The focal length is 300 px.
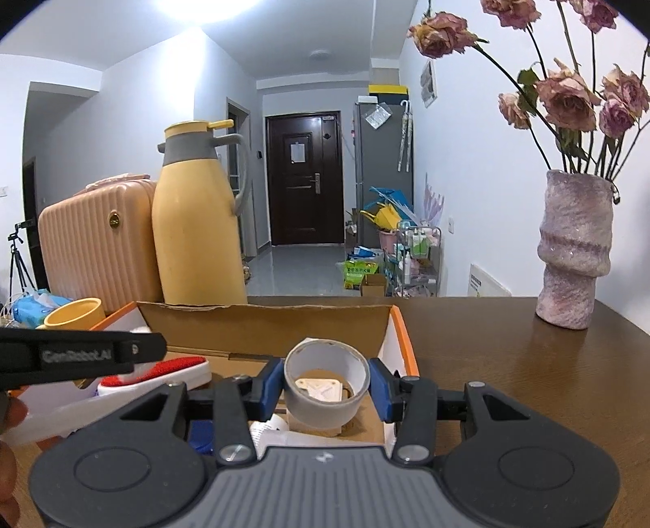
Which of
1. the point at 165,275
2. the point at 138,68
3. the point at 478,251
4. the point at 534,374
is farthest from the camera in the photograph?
the point at 138,68

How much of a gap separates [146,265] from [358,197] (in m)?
2.623

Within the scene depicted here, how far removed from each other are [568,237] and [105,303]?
0.750 metres

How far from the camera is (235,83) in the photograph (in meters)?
2.982

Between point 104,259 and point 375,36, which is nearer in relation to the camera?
point 104,259

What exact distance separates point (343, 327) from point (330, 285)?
264.8 cm

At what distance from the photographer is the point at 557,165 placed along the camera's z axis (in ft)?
1.975

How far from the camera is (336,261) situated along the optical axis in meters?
3.777

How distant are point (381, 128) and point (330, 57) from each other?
62.94 inches

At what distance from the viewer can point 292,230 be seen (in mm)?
4580

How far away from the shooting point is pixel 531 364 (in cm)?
29.6

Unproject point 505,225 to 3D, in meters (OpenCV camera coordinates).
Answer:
(0.684, -0.259, 0.983)

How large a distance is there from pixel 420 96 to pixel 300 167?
2552 mm

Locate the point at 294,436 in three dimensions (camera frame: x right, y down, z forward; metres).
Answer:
(-0.018, 0.085, 0.165)

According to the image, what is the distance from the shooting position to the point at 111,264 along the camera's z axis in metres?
0.406

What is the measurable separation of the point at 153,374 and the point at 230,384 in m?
0.174

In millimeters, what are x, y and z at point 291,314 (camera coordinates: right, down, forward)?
(-37, 22, 321)

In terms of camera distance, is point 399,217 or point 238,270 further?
point 399,217

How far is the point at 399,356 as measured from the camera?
0.786ft

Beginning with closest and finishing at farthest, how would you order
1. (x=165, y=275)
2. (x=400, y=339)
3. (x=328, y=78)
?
(x=400, y=339)
(x=165, y=275)
(x=328, y=78)

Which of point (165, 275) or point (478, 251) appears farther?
point (478, 251)

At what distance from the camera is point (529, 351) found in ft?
1.065

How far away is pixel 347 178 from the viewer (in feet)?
13.878
